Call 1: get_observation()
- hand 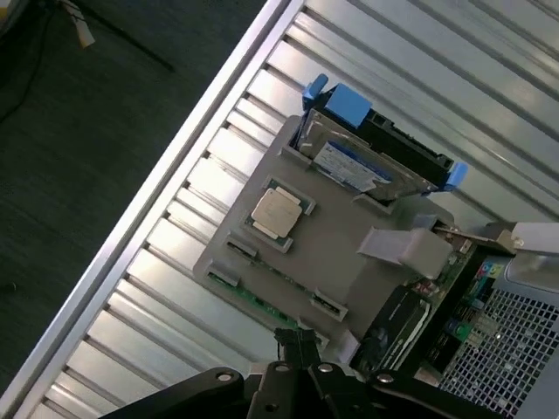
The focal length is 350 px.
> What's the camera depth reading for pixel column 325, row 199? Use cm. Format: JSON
{"value_cm": 37.4}
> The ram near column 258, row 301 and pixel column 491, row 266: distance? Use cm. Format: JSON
{"value_cm": 24.2}
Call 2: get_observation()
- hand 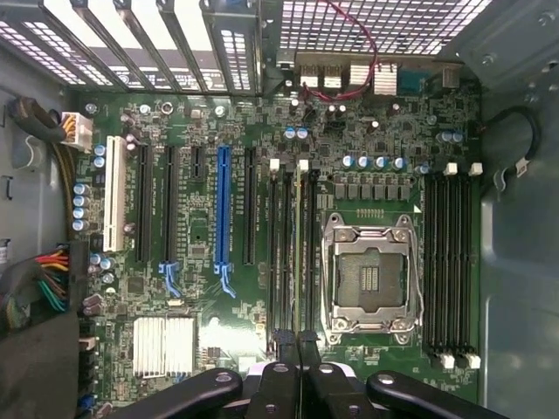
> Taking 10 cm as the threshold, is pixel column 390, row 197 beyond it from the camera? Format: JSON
{"value": true}
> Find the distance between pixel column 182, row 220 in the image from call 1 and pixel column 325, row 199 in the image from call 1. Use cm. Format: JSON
{"value_cm": 15.8}
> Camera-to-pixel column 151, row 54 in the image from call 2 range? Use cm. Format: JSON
{"value_cm": 21.0}
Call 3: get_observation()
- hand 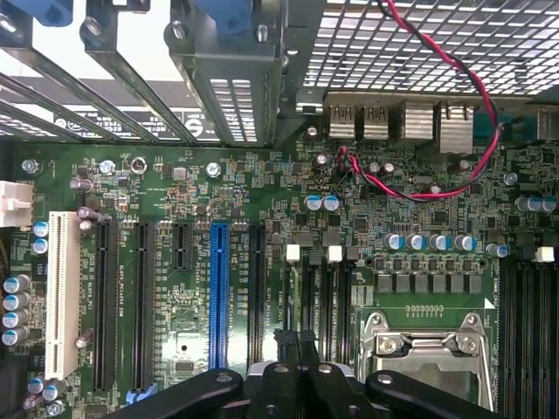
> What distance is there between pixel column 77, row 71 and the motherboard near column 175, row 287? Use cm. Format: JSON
{"value_cm": 12.4}
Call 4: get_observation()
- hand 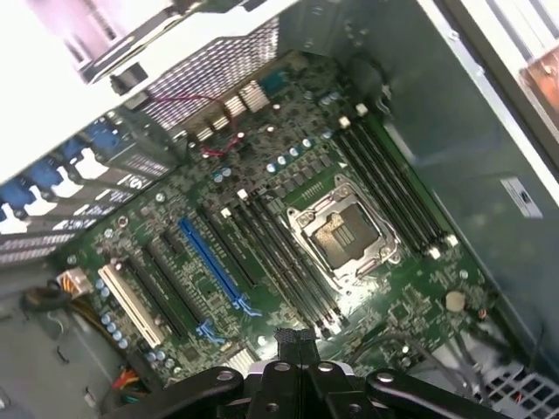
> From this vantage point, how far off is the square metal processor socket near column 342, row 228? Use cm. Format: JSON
{"value_cm": 32.9}
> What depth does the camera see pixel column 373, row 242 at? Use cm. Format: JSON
{"value_cm": 32.8}
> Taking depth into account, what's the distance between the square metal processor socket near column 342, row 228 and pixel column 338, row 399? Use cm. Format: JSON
{"value_cm": 25.0}
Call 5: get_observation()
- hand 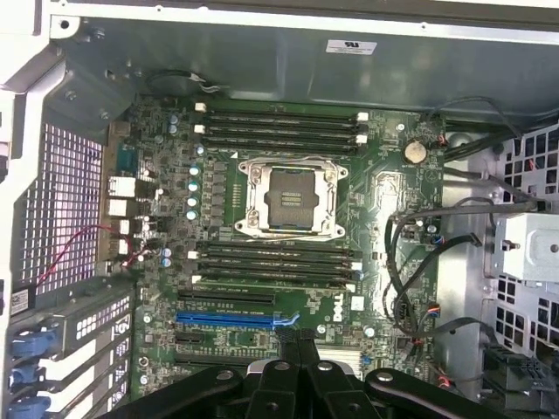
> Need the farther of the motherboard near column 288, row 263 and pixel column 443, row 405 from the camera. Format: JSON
{"value": "motherboard near column 288, row 263"}
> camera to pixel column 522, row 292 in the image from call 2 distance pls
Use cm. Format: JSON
{"value_cm": 23.6}
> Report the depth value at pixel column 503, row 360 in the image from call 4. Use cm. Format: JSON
{"value_cm": 34.9}
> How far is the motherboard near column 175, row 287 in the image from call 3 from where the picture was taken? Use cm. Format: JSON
{"value_cm": 19.1}
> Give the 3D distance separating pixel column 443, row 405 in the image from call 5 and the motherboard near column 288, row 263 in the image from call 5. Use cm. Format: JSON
{"value_cm": 24.0}
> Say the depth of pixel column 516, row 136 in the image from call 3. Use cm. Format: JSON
{"value_cm": 19.2}
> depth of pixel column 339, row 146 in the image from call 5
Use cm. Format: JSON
{"value_cm": 32.6}
